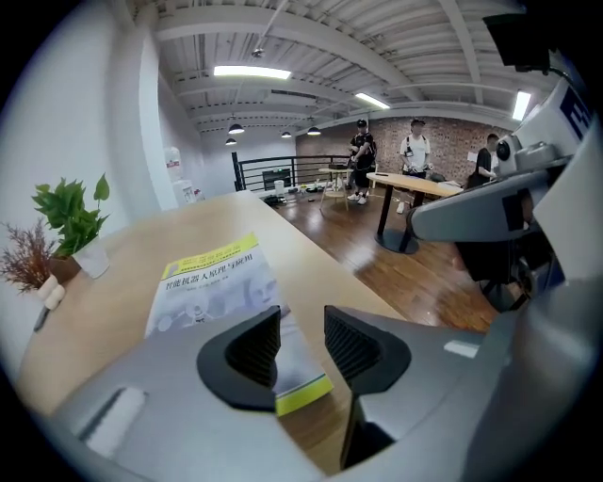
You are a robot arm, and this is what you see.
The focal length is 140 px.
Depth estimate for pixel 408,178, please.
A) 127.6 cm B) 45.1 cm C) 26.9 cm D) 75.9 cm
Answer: A
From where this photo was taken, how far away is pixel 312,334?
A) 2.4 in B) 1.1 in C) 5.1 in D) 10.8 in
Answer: C
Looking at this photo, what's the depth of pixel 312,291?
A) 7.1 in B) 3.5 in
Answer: A
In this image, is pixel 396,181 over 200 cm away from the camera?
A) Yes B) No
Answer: B
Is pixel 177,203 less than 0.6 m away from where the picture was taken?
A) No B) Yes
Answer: A
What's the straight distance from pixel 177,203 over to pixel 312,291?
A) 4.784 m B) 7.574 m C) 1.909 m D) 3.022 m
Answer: C
